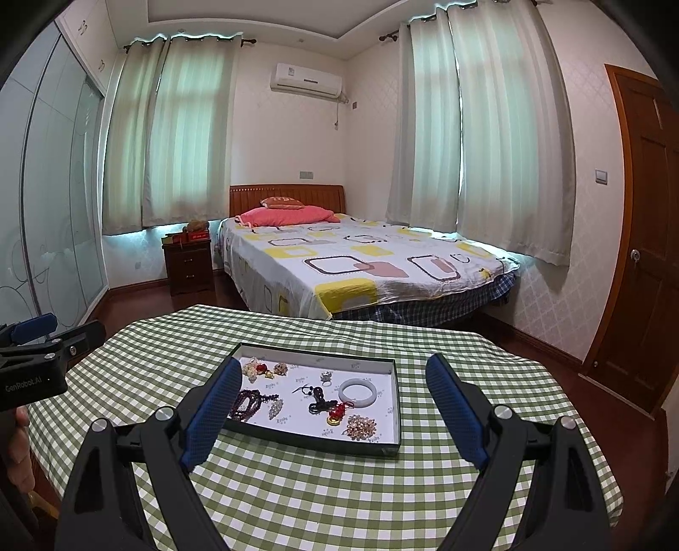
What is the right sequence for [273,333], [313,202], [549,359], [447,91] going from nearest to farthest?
[273,333]
[549,359]
[447,91]
[313,202]

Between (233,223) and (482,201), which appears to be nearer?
(482,201)

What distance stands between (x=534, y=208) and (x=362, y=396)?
155.4cm

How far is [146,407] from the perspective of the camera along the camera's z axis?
352mm

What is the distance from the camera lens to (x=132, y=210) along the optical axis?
1.80 metres

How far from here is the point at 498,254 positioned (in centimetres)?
149.6

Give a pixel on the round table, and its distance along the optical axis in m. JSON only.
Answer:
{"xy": [297, 500], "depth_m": 0.247}

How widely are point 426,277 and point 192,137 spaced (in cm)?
242.2

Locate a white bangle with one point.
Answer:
(357, 392)

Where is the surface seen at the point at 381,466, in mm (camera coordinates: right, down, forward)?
(69, 246, 301)

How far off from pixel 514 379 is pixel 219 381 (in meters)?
0.60

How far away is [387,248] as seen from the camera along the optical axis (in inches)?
54.08

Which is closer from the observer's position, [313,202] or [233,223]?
[233,223]

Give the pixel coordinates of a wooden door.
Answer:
[649,237]

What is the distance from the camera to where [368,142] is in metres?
2.47

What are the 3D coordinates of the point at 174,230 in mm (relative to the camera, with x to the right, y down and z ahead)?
(-1561, -597, 2183)

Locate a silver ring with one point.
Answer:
[326, 375]

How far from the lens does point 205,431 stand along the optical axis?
0.07 m

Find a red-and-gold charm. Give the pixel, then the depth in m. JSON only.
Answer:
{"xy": [336, 413], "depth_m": 0.394}

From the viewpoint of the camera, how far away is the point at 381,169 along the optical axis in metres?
2.41

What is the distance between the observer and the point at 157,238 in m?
2.12

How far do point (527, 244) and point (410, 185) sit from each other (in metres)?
1.13
